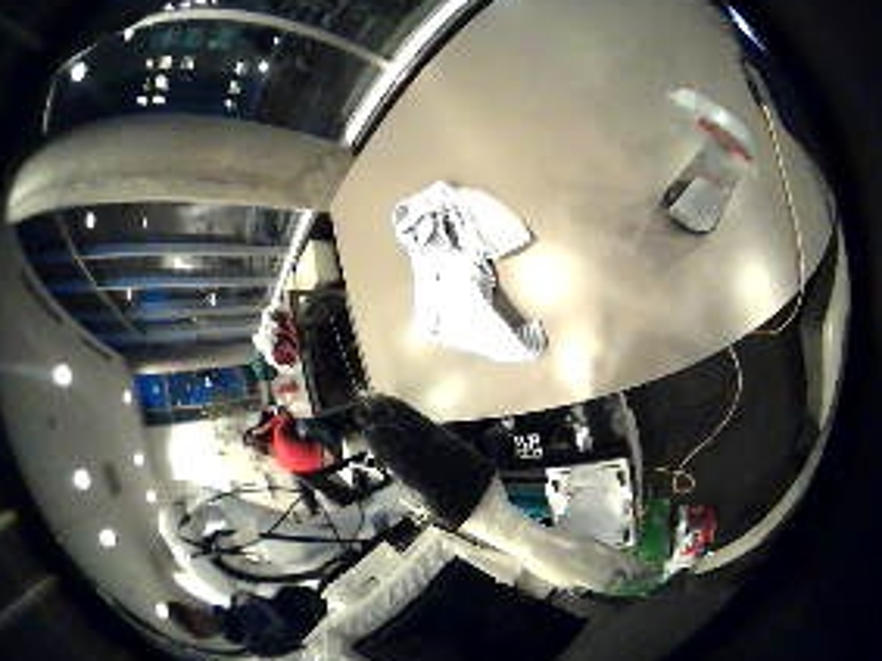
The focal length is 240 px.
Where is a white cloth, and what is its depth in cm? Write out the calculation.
Position in the image: (453, 229)
Edge pixels: (456, 189), (478, 353)
Size in pixels = sqrt((478 - 456)^2 + (353 - 189)^2) = 165 px
Actual size ≈ 33.6 cm
Distance from the camera = focal length * actual size / size in pixels = 240 * 33.6 / 165 = 48.9 cm
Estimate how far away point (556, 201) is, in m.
0.357
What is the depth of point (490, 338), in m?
0.418
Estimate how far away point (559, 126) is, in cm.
33.2
